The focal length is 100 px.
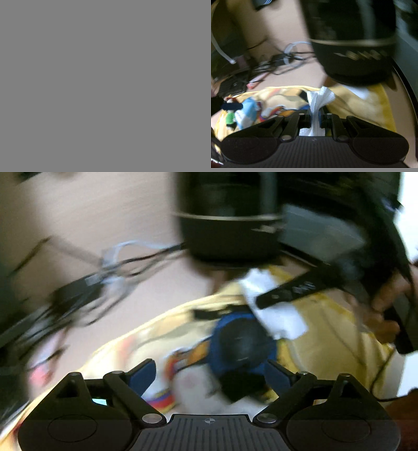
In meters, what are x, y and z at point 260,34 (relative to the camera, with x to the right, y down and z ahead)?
(-0.262, -0.254, 0.360)

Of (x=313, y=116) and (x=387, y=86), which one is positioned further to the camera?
(x=387, y=86)

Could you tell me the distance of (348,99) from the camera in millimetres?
213

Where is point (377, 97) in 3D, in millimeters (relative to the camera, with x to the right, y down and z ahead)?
(148, 25, 191)

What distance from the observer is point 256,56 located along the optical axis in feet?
1.49

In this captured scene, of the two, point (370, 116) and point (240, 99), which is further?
point (240, 99)

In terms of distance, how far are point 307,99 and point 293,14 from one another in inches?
12.73

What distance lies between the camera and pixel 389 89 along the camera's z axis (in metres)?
0.20

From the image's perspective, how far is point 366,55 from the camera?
0.12 metres

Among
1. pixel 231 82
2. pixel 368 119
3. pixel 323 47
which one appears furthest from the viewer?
pixel 231 82

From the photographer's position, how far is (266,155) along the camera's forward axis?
0.03 m

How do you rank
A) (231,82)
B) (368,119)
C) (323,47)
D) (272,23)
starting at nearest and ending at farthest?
(323,47) → (368,119) → (272,23) → (231,82)

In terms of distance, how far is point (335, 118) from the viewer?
91 millimetres

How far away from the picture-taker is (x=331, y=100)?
15.9cm

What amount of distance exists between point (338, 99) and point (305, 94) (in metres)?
0.09

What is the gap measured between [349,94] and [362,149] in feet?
0.63

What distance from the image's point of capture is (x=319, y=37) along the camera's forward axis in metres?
0.14

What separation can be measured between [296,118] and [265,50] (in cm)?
46.7

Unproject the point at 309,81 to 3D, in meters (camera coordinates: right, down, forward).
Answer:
(-0.014, -0.017, 0.302)

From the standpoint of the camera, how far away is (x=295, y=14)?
0.29 metres

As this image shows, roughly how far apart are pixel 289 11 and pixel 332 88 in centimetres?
33.2

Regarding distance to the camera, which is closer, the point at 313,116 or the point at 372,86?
the point at 313,116

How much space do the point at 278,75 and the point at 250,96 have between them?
0.15 metres
